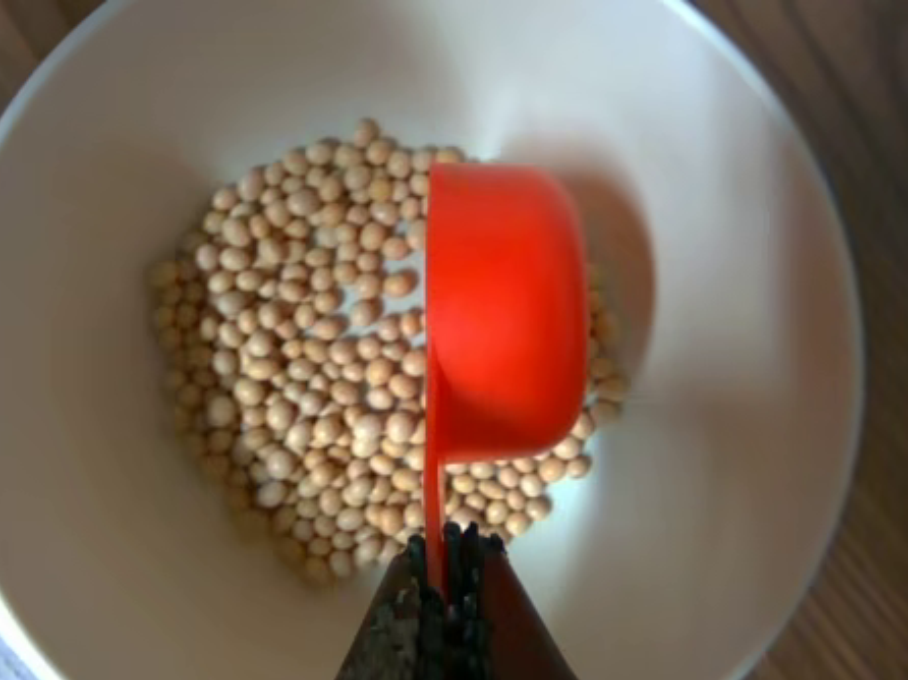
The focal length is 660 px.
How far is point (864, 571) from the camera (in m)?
0.226
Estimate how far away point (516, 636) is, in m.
0.068
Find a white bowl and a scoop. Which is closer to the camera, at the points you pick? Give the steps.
White bowl: pixel (601, 90), depth ~ 13.8 cm
Scoop: pixel (505, 245), depth ~ 11.6 cm
Comparison: 11.6 < 13.8
Closer: scoop
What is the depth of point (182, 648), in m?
0.140
